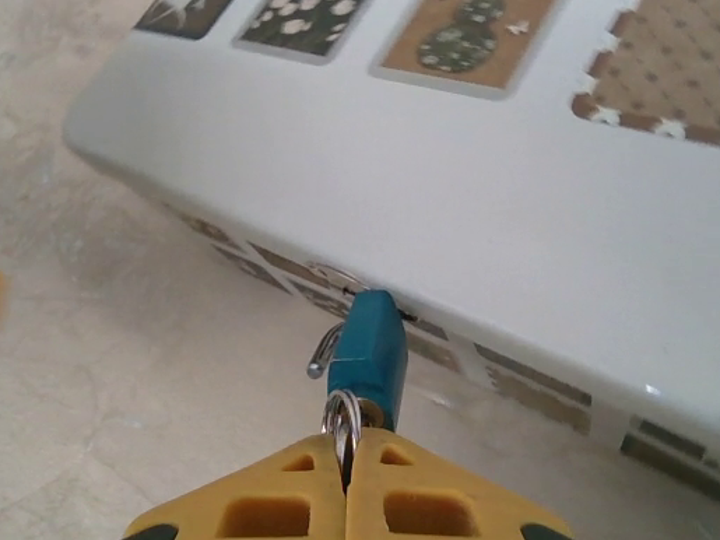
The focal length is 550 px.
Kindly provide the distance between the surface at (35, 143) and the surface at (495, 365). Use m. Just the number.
0.323
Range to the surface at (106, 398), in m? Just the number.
0.227
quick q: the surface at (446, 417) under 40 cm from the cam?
Yes.
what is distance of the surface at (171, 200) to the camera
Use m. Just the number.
0.155
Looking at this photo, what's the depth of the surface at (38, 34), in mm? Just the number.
393
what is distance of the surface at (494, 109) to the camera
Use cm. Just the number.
11.6
